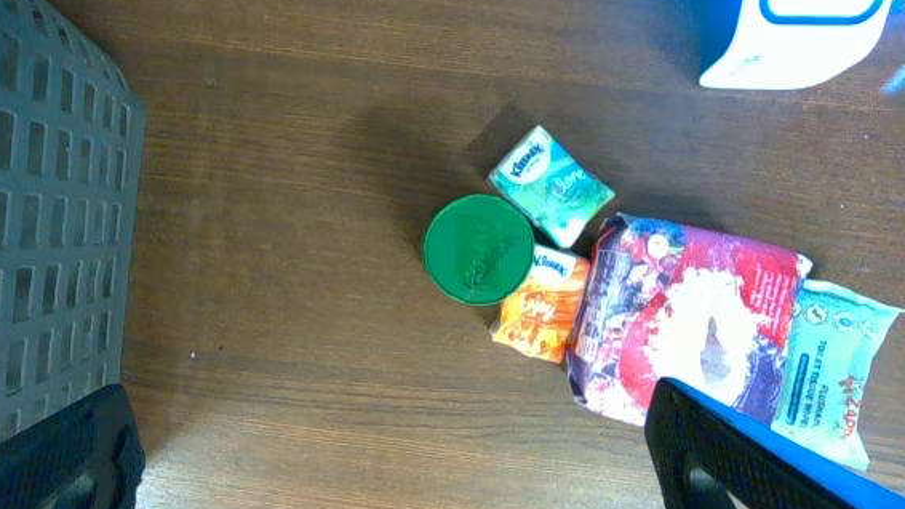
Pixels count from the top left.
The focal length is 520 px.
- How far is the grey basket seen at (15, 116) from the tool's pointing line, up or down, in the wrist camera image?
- up by 1.1 centimeters
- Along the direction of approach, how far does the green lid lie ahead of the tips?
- around 20.4 centimeters
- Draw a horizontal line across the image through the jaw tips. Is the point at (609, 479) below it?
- yes
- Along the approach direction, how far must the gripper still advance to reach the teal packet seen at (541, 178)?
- around 26.8 centimeters
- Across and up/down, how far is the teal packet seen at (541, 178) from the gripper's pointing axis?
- right by 10.1 centimeters; down by 5.6 centimeters
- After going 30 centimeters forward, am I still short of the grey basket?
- no
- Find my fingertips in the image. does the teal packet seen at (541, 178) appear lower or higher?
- higher
